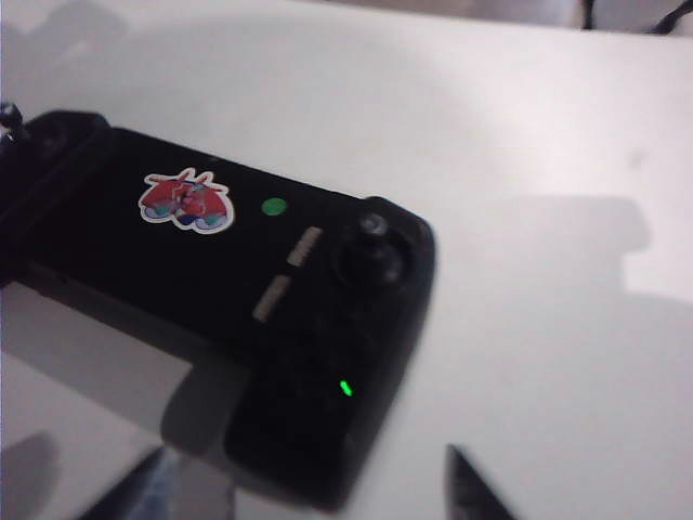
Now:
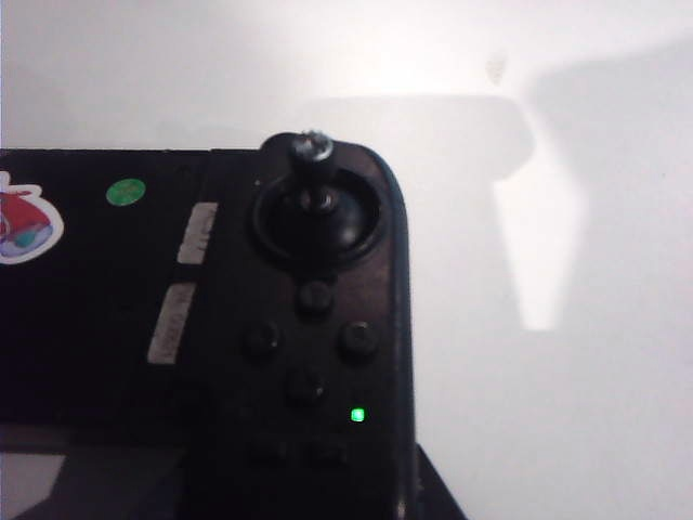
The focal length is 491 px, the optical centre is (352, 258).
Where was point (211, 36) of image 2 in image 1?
[436, 97]
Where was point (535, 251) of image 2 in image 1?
[653, 290]
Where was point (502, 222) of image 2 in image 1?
[632, 265]
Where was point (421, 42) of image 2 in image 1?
[593, 127]
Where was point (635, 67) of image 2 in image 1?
out of view
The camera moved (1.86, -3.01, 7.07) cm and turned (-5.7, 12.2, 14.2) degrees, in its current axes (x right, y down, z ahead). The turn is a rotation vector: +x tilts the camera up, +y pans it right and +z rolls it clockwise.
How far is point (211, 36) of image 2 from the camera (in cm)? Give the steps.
Match in image 1: (436, 97)
Lens distortion: small
Corrected for the turn = (436, 97) rotated by (5.7, -12.2, -14.2) degrees = (283, 39)
Disparity in x = 283 - 211 = 72 px
Pixels from centre = 283 - 352 = -69 px
Depth = (focal length * move right - pixels from centre * move ahead) / disparity = (491 * 1.86 - (-69) * 7.07) / 72 = (913.26 - (-487.83)) / 72 = 1401.09 / 72 = 19.5 cm
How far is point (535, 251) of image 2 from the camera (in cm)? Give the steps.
Match in image 1: (653, 290)
Lens distortion: small
Corrected for the turn = (653, 290) rotated by (5.7, -12.2, -14.2) degrees = (519, 185)
Disparity in y = 185 - 251 = -66 px
Pixels from centre = 185 - 258 = -73 px
Depth = (focal length * move down - pixels from centre * move ahead) / disparity = (491 * (-3.01) - (-73) * 7.07) / (-66) = (-1477.91 - (-516.11)) / (-66) = -961.8 / (-66) = 14.6 cm
